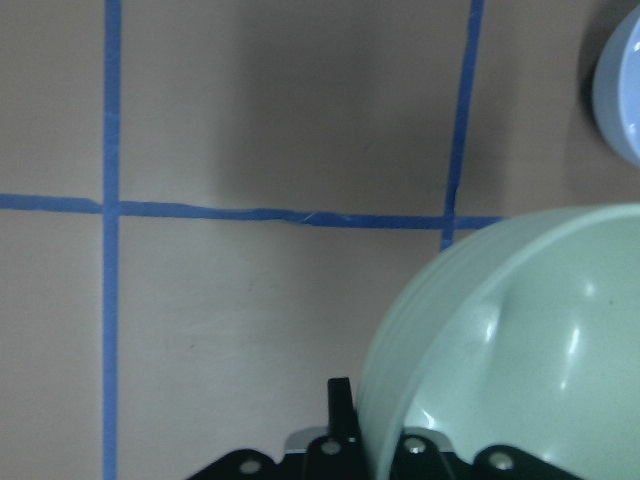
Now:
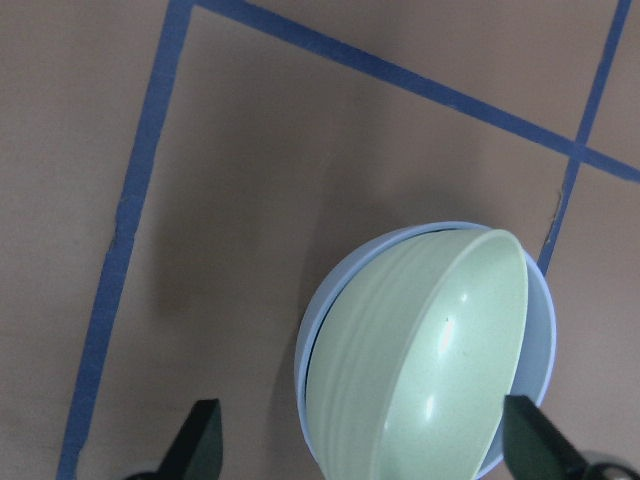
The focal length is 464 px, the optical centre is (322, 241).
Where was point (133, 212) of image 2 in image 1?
[473, 25]
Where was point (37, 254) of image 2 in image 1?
[425, 60]
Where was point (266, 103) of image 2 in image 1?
out of view
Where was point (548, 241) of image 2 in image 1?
out of view
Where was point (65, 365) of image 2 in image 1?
[444, 132]
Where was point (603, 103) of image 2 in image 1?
out of view
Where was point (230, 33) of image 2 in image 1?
out of view
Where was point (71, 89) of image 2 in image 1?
out of view
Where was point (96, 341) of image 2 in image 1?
[459, 115]
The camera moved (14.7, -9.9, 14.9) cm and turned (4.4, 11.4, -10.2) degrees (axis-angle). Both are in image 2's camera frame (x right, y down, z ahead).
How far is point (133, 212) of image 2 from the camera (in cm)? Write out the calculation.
Match in image 1: (473, 25)
Lens distortion: small
With the camera's turn undone = (473, 25) rotated by (-4.4, -11.4, 10.2) degrees = (403, 96)
Parallax in x = 403 − 133 = 270 px
Pixels from centre = 403 − 322 = 81 px
Depth = (focal length × move right − pixels from centre × move ahead) ÷ parallax = (464 × 14.7 − 81 × 14.9) ÷ 270 = (6820.8 − 1206.9) ÷ 270 = 5613.9 ÷ 270 = 20.8 cm
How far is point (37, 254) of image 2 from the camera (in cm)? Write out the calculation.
Match in image 1: (425, 60)
Lens distortion: small
With the camera's turn undone = (425, 60) rotated by (-4.4, -11.4, 10.2) degrees = (356, 116)
Parallax in x = 356 − 37 = 319 px
Pixels from centre = 356 − 322 = 34 px
Depth = (focal length × move right − pixels from centre × move ahead) ÷ parallax = (464 × 14.7 − 34 × 14.9) ÷ 319 = (6820.8 − 506.6) ÷ 319 = 6314.2 ÷ 319 = 19.8 cm
